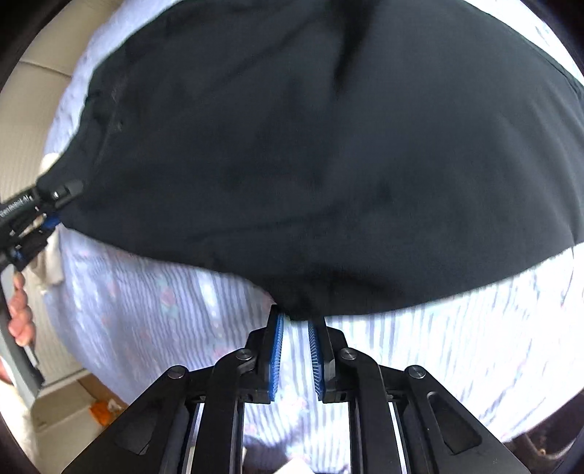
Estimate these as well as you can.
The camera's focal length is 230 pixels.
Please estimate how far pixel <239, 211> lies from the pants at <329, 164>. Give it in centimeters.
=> 5 cm
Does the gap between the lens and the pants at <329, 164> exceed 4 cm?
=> yes
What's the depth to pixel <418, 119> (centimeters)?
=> 8 cm
